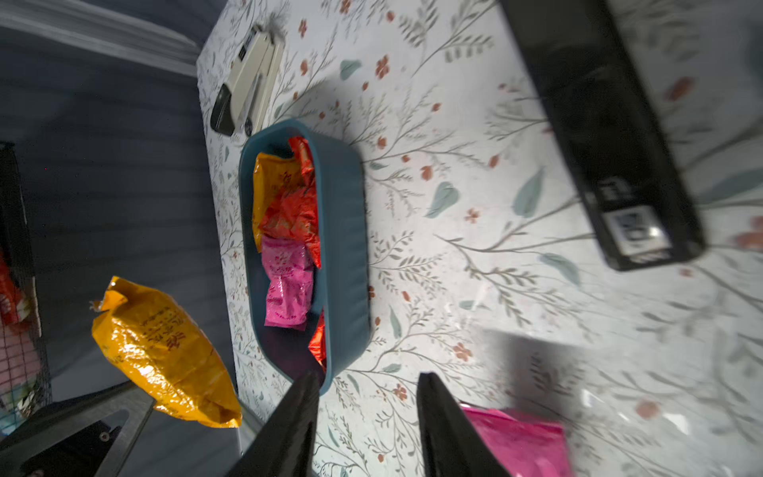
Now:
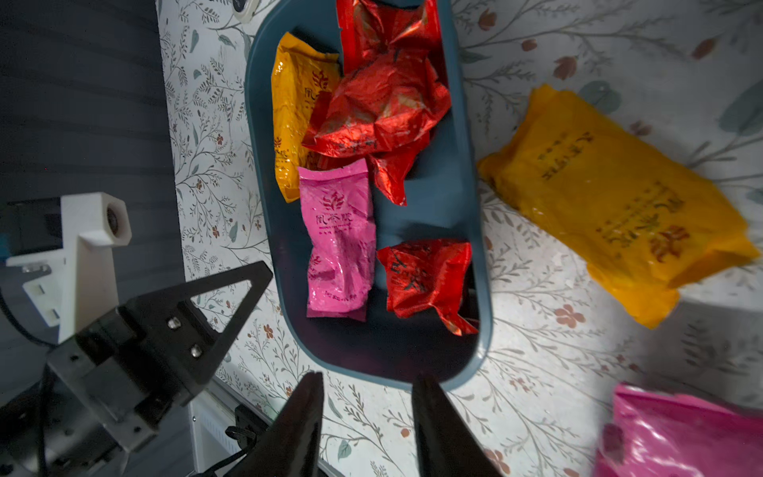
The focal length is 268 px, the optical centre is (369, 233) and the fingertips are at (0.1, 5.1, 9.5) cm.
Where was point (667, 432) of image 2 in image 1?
[486, 437]
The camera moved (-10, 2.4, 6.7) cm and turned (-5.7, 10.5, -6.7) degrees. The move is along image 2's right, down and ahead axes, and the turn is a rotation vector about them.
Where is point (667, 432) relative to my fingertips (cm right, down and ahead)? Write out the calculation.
Match in image 1: (486, 437)
Lens distortion: small
With the camera's turn undone = (486, 437) rotated by (5.7, -10.5, 6.7) degrees = (406, 397)
Shift in x = 406 - 667 = -261 px
Pixels from centre = 406 - 369 = 37 px
Depth = (focal length × move right - pixels from centre × move ahead) / shift = (268 × (-10) - 37 × 6.7) / (-261) = (-2680 - 247.9) / (-261) = -2927.9 / (-261) = 11.2 cm
Right of the camera ≈ 12.5 cm
Down from the camera ≈ 7.8 cm
From the fingertips = (right, down, depth) - fingertips = (12.5, 7.8, 11.2) - (0.1, 5.1, 9.5) = (12.4, 2.7, 1.7) cm
Between the fingers? no
